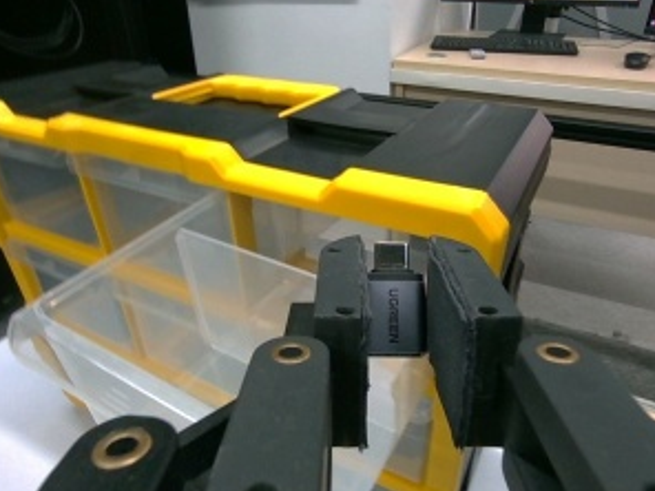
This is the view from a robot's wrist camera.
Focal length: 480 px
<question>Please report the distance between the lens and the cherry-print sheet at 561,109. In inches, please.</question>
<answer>cherry-print sheet not found</answer>
<question>Point to the open drawer, then give the depth in inches.</question>
<answer>160,304, 9 in</answer>
